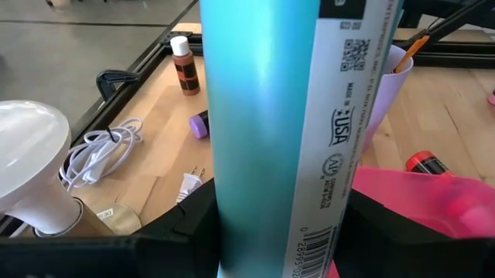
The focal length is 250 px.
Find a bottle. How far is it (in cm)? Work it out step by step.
Position in the image: (182, 57)
Opposite edges: (177, 37), (193, 94)
Span in the image = sqrt((193 - 177)^2 + (94 - 37)^2) = 59 px
Real span ≈ 10.0 cm
Depth = focal length * real span / span in the image = 250 * 10.0 / 59 = 42.4 cm
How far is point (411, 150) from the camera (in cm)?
34.6
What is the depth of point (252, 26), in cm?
4.9
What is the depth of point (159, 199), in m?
0.310
